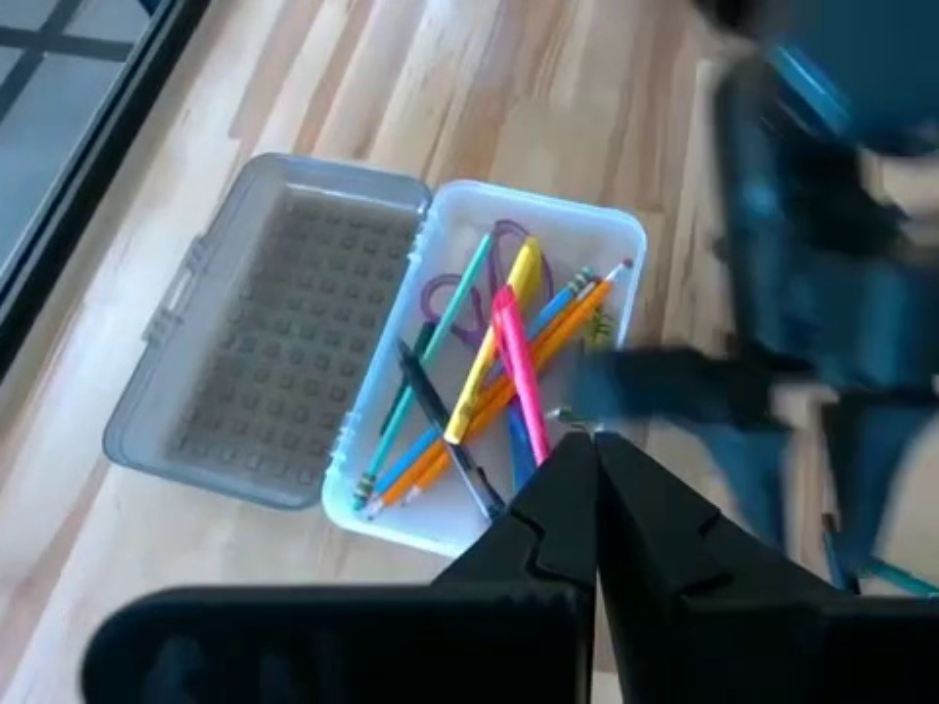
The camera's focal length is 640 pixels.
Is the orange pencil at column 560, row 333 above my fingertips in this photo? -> yes
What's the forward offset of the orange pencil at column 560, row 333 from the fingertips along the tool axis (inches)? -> approximately 10.1 inches
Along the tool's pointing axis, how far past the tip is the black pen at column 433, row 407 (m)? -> approximately 0.227 meters
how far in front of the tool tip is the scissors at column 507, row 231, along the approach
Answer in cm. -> approximately 32.0 centimeters
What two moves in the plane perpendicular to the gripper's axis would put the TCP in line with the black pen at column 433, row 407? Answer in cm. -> 7.3 centimeters to the left, 9.2 centimeters down
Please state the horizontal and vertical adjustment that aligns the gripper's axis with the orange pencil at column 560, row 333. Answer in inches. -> 0.1 inches to the left, 2.3 inches down
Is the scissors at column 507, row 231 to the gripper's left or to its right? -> left
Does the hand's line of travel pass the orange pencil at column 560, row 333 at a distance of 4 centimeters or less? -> no
